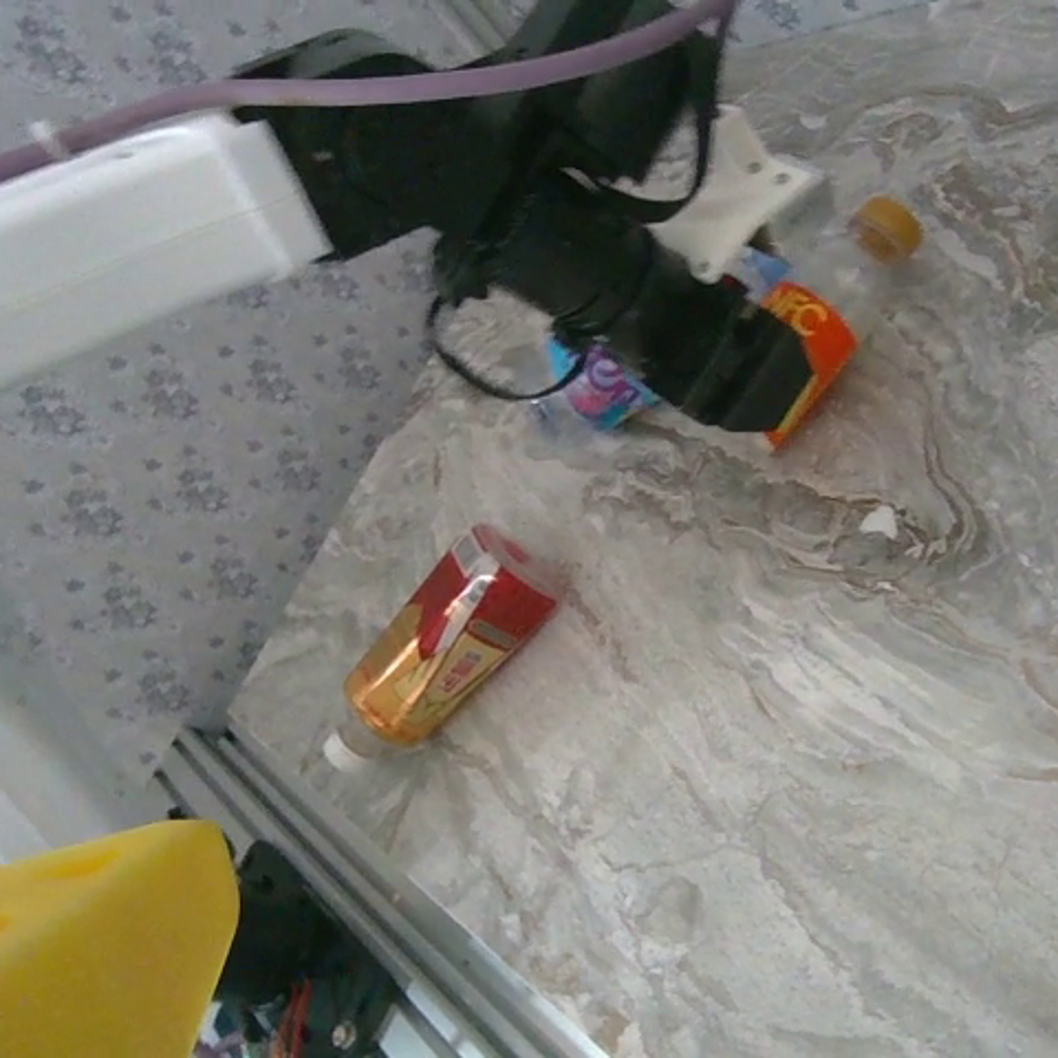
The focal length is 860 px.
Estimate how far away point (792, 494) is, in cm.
48.9
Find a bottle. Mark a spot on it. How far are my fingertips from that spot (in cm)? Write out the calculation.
Where the fingertips would meet: at (658, 855), depth ≈ 9.3 cm
Bottle: at (486, 600), depth ≈ 51.7 cm
Forward = object depth - fingertip depth = 51.7 - 9.3 = 42.4 cm
Right of the fingertips ≈ -9.9 cm
Down from the fingertips ≈ 0.7 cm
Total distance = sqrt(forward^2 + right^2 + down^2) = sqrt(42.4^2 + (-9.9)^2 + 0.7^2) = 43.5 cm
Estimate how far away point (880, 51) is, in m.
0.629
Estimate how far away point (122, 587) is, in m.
0.726
